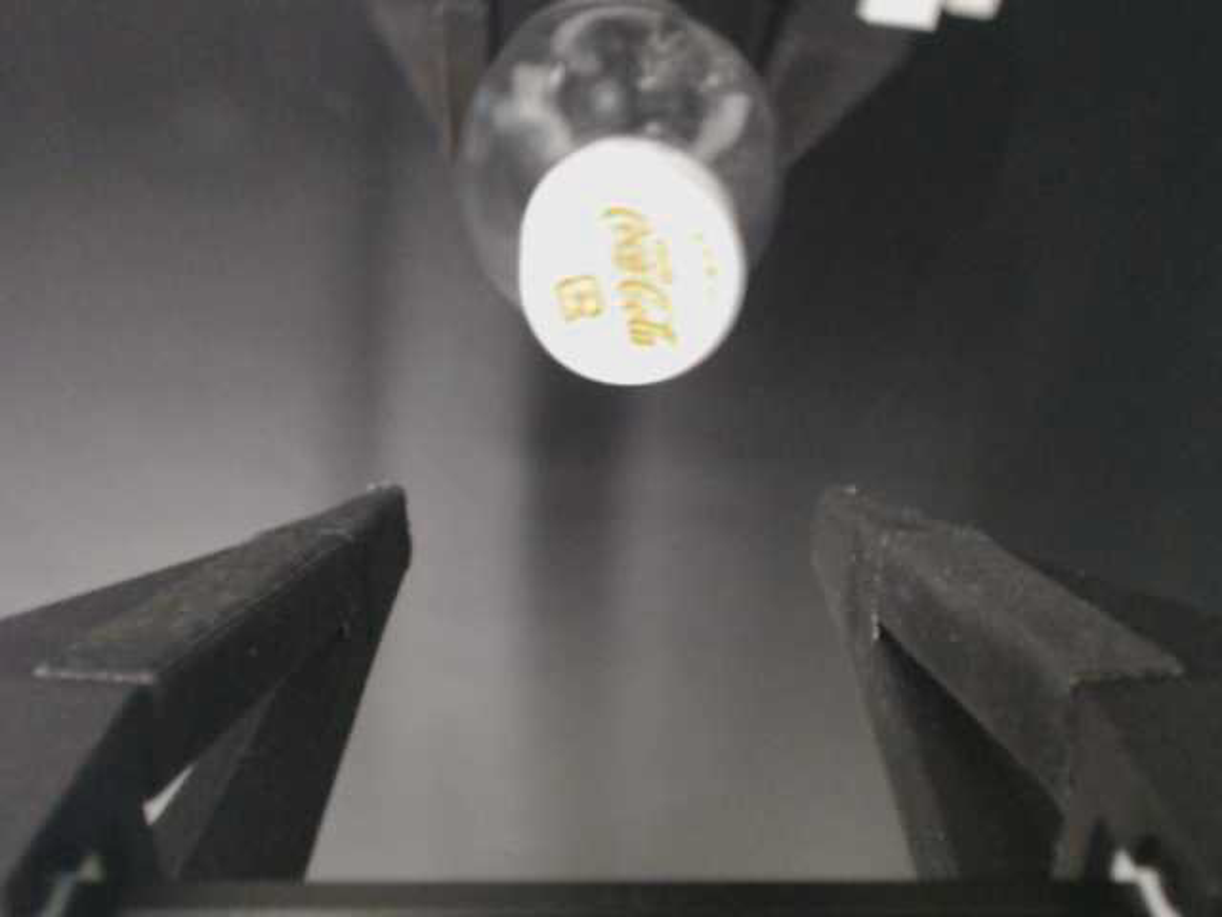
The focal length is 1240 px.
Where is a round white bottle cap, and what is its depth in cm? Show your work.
Location: (634, 256)
Edges: (632, 138), (632, 383)
Size in the image = 383 - 138 = 245 px
Actual size ≈ 3.5 cm
Distance from the camera = focal length × actual size / size in the image = 1240 × 3.5 / 245 = 17.7 cm
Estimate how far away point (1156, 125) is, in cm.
34.7
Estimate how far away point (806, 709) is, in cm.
41.9
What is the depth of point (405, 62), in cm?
26.8
